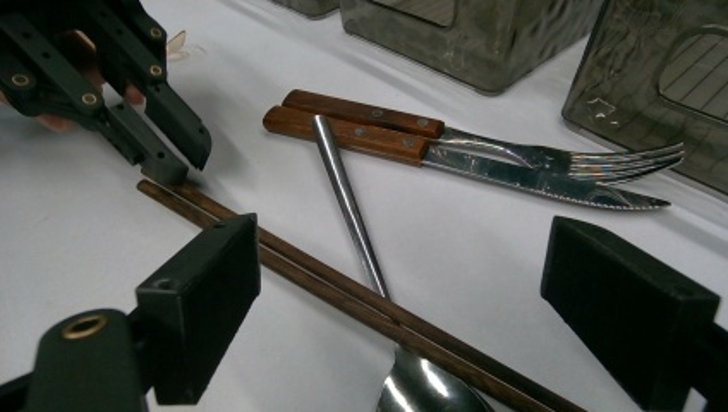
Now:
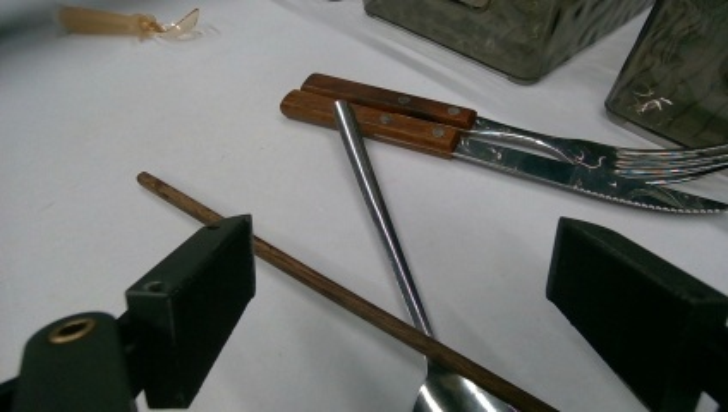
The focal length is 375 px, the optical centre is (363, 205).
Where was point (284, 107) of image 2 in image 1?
[266, 122]
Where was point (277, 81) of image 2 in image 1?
[260, 98]
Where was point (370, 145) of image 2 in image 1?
[345, 155]
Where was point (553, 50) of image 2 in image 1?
[515, 64]
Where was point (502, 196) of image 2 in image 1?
[466, 199]
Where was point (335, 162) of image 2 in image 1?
[314, 172]
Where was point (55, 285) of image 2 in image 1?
[52, 293]
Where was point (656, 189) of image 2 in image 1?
[608, 190]
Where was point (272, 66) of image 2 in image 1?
[255, 83]
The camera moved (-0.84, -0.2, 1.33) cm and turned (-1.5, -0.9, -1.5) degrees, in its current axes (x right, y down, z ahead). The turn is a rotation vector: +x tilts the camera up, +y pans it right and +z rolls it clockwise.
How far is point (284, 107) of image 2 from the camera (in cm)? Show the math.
Match in image 1: (266, 122)
Lens distortion: small
Corrected for the turn = (266, 122) rotated by (1.5, 0.9, 1.5) degrees = (274, 110)
Disparity in x = 274 − 284 = -10 px
Pixels from centre = 274 − 363 = -89 px
Depth = (focal length × move right − pixels from centre × move ahead) / disparity = (375 × (-0.84) − (-89) × 1.33) / (-10) = (-315 − (-118.37)) / (-10) = -196.63 / (-10) = 19.7 cm
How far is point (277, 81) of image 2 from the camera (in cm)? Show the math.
Match in image 1: (260, 98)
Lens distortion: small
Corrected for the turn = (260, 98) rotated by (1.5, 0.9, 1.5) degrees = (268, 85)
Disparity in x = 268 − 277 = -9 px, too small to triangulate
Estimated depth ≈ 23.6 cm
